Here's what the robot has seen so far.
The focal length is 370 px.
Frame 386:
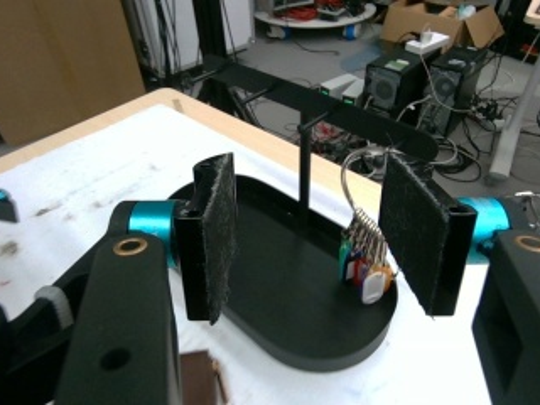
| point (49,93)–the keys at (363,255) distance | 1.9 m. |
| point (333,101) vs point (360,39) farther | Point (360,39). |
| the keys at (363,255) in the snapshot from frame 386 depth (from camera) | 0.3 m. |
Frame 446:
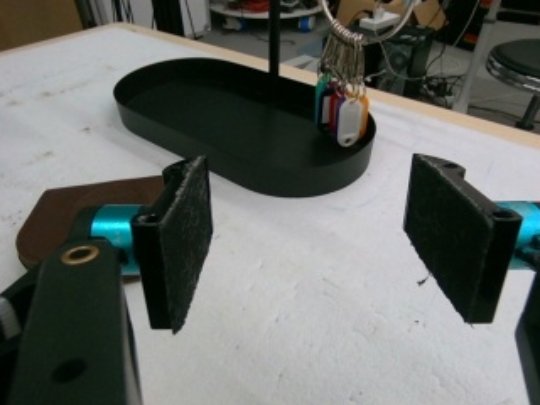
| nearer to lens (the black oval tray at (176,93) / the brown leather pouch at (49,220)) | The brown leather pouch. |
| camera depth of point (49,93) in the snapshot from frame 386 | 1.8 m. |
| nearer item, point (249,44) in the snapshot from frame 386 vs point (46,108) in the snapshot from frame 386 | Point (46,108) in the snapshot from frame 386. |
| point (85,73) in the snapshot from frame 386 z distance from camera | 1.8 m. |
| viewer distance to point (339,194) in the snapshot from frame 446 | 0.3 m. |
